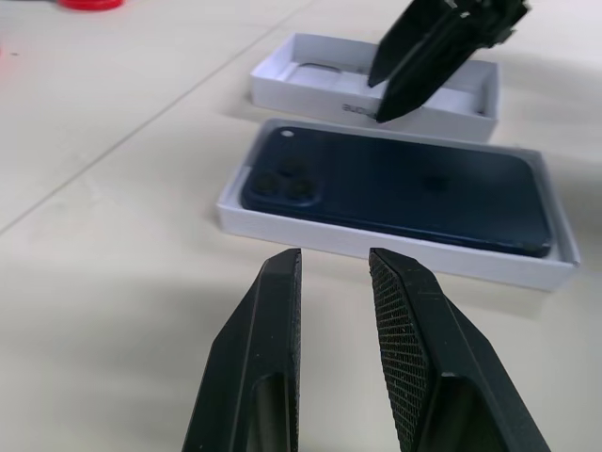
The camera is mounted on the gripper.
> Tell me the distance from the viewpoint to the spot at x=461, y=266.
17.8 cm
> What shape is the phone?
A rectangle with rounded corners
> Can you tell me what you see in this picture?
A dark smartphone lies face down in an open white box on a pale surface, with another open white box behind it and black gripper fingers in the foreground.
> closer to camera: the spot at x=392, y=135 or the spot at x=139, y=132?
The spot at x=392, y=135
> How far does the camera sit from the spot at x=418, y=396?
6.2 cm
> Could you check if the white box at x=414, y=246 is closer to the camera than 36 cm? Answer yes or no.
Yes
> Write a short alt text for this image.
A robot gripper facing a dark phone in an open white box.
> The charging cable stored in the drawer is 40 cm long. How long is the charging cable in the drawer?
The charging cable in the drawer is 40 cm long.
